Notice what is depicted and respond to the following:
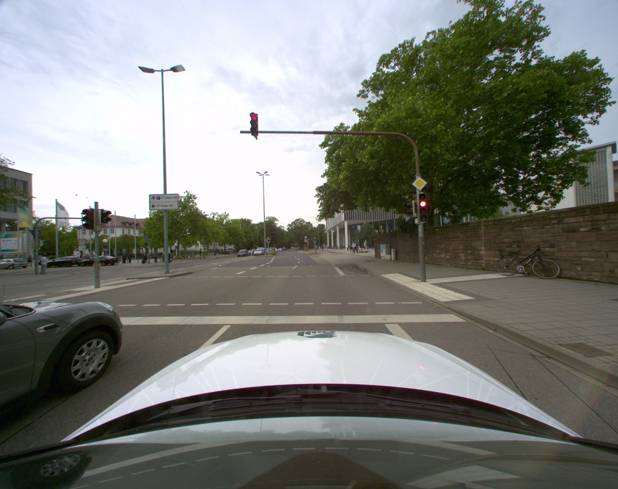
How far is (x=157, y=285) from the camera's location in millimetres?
9517

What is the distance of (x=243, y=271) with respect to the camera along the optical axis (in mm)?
14810

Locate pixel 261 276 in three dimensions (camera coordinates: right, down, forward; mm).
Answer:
(-2712, 1727, 12010)

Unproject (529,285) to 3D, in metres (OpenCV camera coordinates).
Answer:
(6.45, 1.25, 6.90)

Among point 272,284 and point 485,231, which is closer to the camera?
point 272,284

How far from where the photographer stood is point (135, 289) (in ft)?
27.9

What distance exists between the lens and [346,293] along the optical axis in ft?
23.7

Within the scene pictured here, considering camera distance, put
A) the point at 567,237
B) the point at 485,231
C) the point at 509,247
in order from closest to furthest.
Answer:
1. the point at 567,237
2. the point at 509,247
3. the point at 485,231

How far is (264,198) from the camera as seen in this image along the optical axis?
4017cm

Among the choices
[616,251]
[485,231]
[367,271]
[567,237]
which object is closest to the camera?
[616,251]

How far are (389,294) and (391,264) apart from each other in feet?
30.7

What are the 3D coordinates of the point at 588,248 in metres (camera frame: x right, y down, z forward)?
(8.20, 0.15, 6.88)

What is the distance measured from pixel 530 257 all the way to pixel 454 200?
6.74m

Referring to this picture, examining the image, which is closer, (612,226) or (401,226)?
(612,226)

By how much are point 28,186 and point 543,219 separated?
3210 inches

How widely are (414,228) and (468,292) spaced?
10.1 m

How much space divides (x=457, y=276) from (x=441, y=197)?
798cm

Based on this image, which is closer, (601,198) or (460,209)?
(460,209)

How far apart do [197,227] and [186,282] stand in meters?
37.9

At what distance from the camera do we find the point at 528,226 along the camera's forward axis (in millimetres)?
8553

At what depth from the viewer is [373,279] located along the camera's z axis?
402 inches

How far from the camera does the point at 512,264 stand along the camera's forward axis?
30.0ft

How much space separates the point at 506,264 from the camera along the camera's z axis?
8.78 m
